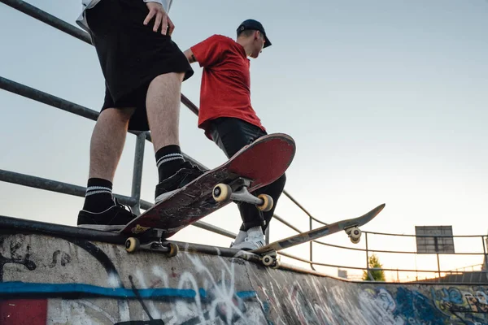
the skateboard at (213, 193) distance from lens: 2.32 meters
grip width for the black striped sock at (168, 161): 0.09 meters
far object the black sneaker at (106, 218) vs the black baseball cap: the black baseball cap
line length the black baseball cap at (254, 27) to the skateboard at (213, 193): 1.87 meters
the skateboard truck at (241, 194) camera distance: 2.41 meters
